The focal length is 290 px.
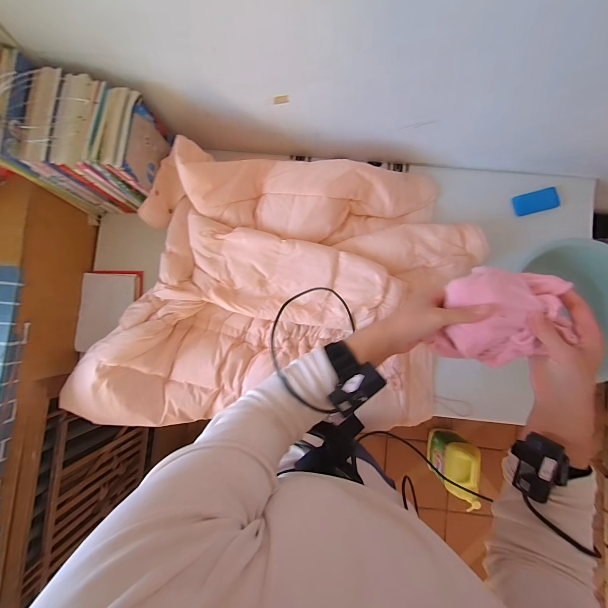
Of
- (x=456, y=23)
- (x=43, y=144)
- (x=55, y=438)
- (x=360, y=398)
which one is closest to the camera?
(x=360, y=398)

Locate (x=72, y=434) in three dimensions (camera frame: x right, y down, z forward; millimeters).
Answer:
(-581, 327, 723)

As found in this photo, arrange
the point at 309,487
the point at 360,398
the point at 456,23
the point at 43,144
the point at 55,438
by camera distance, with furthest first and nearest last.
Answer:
the point at 55,438
the point at 456,23
the point at 43,144
the point at 360,398
the point at 309,487

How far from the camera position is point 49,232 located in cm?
60.3

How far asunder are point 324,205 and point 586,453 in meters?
0.542

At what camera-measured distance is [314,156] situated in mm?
724

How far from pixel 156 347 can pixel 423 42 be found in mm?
903

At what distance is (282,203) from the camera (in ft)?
2.013

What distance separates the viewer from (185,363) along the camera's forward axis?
652 millimetres

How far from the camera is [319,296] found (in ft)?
2.093

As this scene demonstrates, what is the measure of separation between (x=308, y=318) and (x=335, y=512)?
1.317ft

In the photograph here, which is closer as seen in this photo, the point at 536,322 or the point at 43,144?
the point at 536,322

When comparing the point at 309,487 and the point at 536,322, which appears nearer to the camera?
the point at 309,487

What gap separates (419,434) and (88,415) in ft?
4.156

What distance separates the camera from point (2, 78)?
48.9cm

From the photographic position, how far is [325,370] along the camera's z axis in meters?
0.367

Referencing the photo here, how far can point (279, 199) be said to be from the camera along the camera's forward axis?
24.23 inches

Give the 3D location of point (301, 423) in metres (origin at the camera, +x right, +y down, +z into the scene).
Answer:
(-0.003, 0.151, 0.362)

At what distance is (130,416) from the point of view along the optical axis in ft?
1.985

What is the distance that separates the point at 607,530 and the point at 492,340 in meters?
1.675

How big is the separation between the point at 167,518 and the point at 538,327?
0.430 m

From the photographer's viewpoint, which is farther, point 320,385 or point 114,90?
point 114,90

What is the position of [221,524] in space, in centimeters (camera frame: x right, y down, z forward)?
(-5.3, 14.2, 18.6)
